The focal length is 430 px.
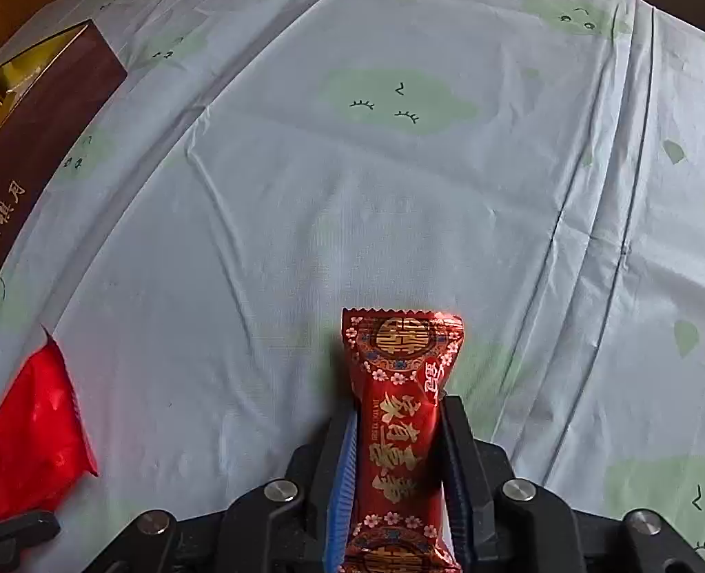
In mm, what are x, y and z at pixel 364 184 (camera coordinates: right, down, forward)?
(4, -39, 159)

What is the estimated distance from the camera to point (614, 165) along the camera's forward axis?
0.472 feet

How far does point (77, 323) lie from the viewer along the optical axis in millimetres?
160

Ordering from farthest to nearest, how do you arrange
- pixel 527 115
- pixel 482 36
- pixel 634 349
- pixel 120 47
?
pixel 120 47
pixel 482 36
pixel 527 115
pixel 634 349

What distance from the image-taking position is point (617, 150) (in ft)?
0.479

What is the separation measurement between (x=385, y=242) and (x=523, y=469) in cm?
8.8

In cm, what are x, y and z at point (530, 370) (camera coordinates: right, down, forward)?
(5.5, 2.6, 12.1)

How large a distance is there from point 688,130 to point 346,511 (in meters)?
0.212

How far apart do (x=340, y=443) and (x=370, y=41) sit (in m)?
0.196

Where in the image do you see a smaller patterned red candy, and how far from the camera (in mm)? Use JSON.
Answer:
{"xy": [398, 436], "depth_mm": 103}

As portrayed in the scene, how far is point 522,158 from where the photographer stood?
0.500ft

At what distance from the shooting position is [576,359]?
11.9cm

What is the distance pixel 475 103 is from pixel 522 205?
0.057m

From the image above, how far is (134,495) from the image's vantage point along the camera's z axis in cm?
12.5

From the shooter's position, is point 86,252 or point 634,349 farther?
point 86,252

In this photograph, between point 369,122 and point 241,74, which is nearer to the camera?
point 369,122

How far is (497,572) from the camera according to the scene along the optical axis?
0.200 feet

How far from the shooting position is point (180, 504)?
0.399 feet
